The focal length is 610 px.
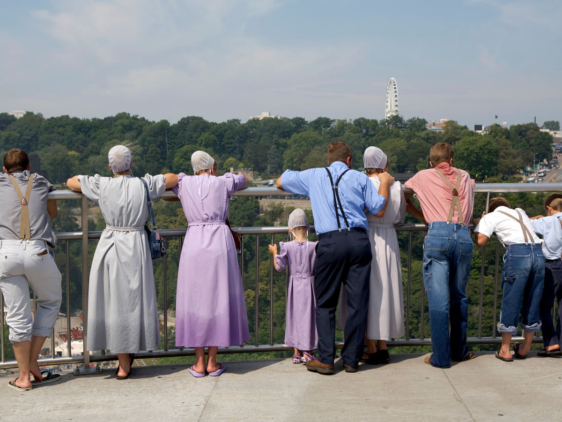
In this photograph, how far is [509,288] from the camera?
4.43 metres

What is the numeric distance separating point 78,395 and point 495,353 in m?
3.01

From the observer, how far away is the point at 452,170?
14.2 ft

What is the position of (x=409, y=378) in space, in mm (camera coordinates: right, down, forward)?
(862, 1127, 4109)

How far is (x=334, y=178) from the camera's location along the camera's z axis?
4137mm

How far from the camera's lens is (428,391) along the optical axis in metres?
3.86

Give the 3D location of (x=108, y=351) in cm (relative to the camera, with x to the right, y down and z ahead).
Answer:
(-130, 106, 460)

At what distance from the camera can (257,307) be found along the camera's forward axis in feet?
15.1

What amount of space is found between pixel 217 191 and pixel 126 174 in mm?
619

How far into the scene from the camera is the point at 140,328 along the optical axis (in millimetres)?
4051

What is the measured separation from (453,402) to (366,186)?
1.47m

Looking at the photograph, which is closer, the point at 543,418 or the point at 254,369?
the point at 543,418

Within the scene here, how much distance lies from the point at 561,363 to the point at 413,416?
1658mm

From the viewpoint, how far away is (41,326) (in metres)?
3.96

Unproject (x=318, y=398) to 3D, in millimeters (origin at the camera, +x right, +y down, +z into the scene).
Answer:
(231, 1144, 3734)

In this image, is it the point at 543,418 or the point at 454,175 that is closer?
the point at 543,418

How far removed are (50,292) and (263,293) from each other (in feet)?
179

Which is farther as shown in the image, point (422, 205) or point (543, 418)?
point (422, 205)

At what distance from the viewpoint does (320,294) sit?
4148 millimetres

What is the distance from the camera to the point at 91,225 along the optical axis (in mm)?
12367

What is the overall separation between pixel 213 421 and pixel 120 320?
1017mm
